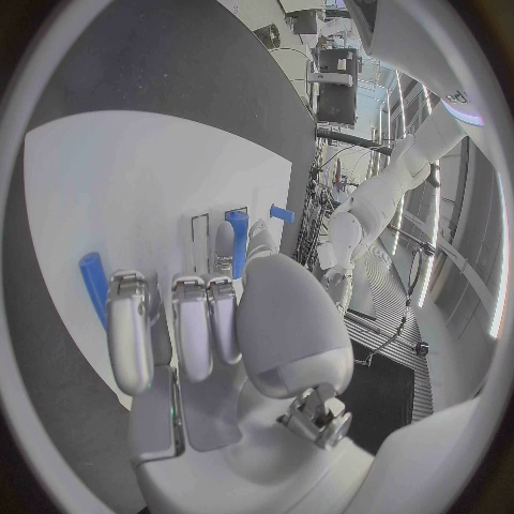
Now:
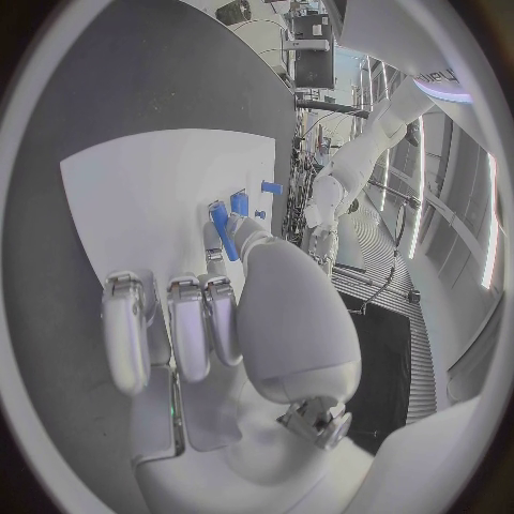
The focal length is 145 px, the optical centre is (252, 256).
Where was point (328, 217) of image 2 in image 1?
[343, 259]
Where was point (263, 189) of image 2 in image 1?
[273, 213]
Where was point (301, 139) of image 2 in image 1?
[318, 171]
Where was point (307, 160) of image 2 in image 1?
[323, 194]
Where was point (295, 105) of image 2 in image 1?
[315, 134]
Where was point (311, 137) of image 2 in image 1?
[328, 171]
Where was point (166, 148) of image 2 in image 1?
[146, 134]
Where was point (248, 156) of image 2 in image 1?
[258, 173]
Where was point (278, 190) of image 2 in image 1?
[290, 217]
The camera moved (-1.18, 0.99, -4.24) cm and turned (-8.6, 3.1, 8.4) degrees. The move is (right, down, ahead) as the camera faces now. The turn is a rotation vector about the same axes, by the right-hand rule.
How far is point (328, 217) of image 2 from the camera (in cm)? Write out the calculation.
In image 1: (343, 259)
Lens distortion: too large to triangulate
Depth by eye: about 34.8 cm
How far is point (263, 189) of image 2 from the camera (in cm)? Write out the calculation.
In image 1: (273, 213)
Lens distortion: too large to triangulate
Depth by eye: about 27.7 cm
